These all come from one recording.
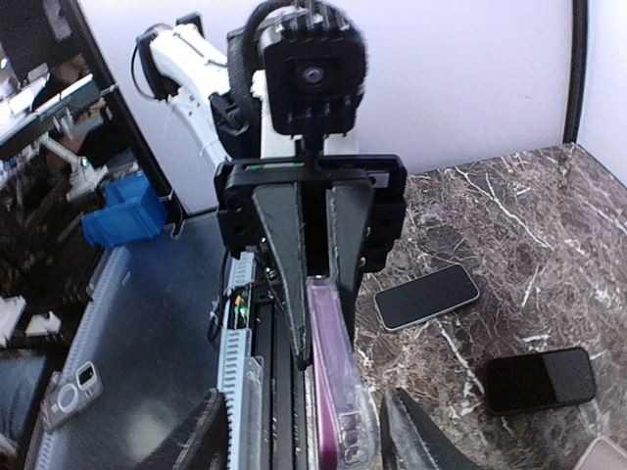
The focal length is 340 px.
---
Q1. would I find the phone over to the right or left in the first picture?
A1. right

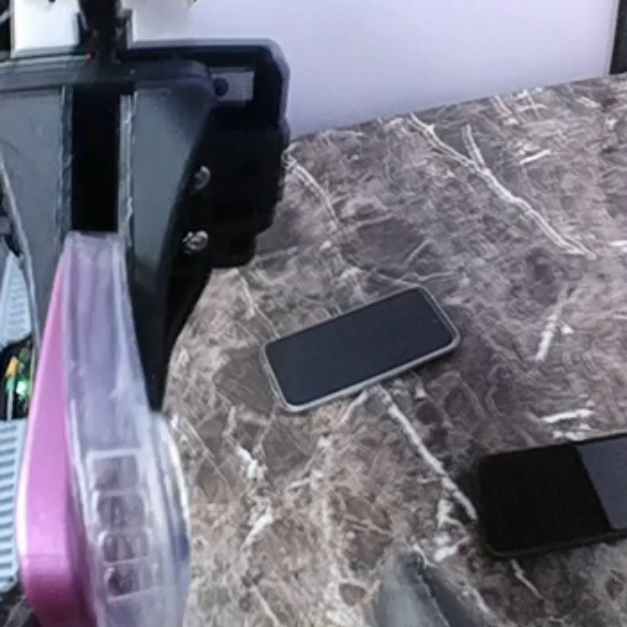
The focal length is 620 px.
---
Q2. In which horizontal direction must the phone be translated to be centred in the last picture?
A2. left

